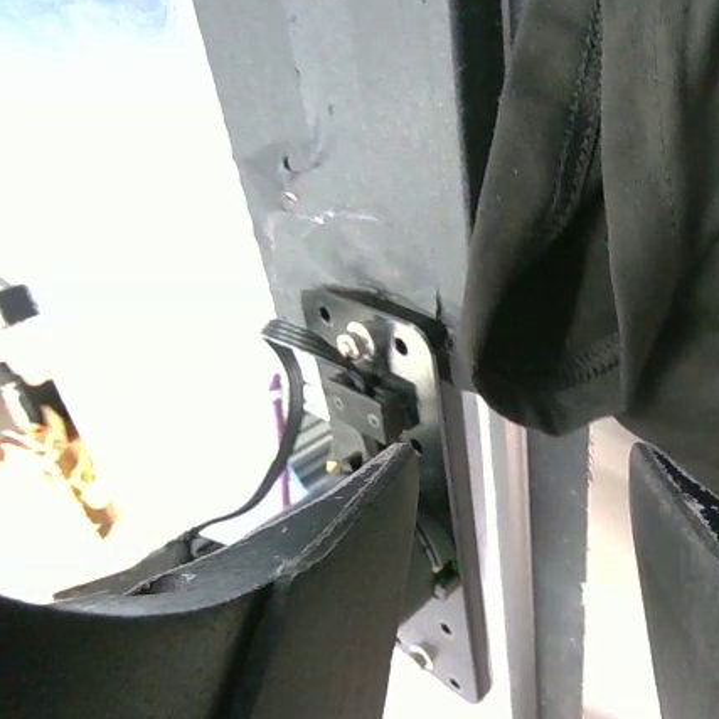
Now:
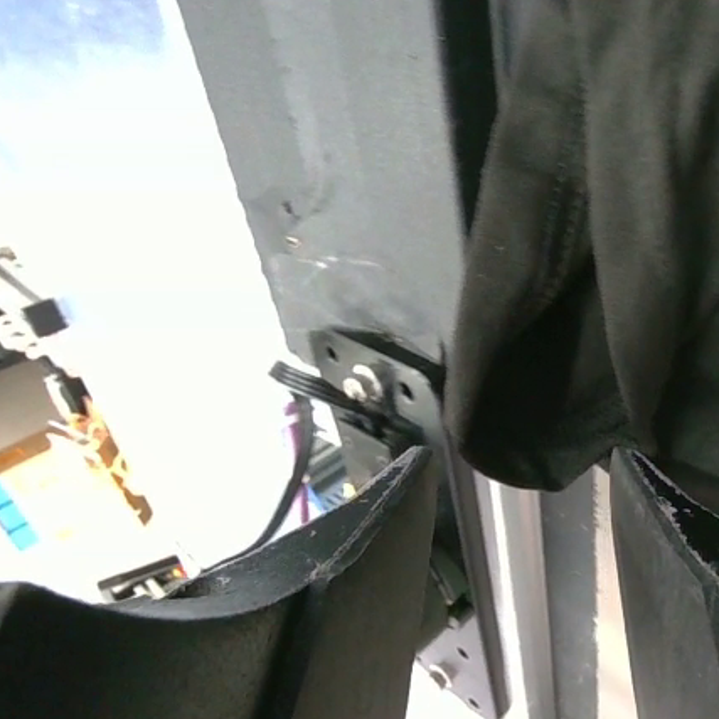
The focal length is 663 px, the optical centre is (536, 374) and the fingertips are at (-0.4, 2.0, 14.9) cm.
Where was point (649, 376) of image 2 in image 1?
[648, 308]
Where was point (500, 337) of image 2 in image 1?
[513, 266]
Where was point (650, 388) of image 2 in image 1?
[649, 321]
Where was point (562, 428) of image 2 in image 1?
[561, 369]
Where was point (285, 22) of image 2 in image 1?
out of view
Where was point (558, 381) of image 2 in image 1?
[561, 317]
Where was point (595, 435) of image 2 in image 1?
[590, 376]
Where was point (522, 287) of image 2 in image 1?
[536, 213]
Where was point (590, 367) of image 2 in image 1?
[591, 304]
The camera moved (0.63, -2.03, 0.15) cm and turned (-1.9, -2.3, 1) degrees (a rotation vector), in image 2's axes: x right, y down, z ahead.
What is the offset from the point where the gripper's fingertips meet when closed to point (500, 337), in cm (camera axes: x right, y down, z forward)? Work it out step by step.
In image 1: (513, 266)
Lens distortion: small
Corrected for the turn = (513, 266) rotated by (1.9, 2.3, -1) degrees = (537, 244)
Disparity in y = 244 - 337 = -93 px
Pixels from centre = 244 - 374 = -130 px
Depth = (focal length · move down - pixels from centre · move ahead) / disparity = (663 · (-2.03) - (-130) · 0.15) / (-93) = (-1345.89 - (-19.5)) / (-93) = -1326.39 / (-93) = 14.3 cm
Right of the camera = (x - centre x) · depth / focal length = (500 - 536) · 14.3 / 663 = -0.8 cm
Down from the camera = (y - centre y) · depth / focal length = (337 - 374) · 14.3 / 663 = -0.8 cm
From the fingertips = (right, down, depth) - fingertips = (-0.8, -0.8, 14.3) - (-0.4, 2.0, 14.9) = (-0.4, -2.8, -0.6) cm
Between the fingers? no
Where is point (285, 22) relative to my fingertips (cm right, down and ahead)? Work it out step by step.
In image 1: out of view, so can't triangulate
Depth by eye ≈ 17.4 cm
Right of the camera ≈ -6.7 cm
Down from the camera ≈ -9.4 cm
From the fingertips = (right, down, depth) - fingertips = (-6.7, -9.4, 17.4) - (-0.4, 2.0, 14.9) = (-6.3, -11.4, 2.5) cm
Between the fingers? no
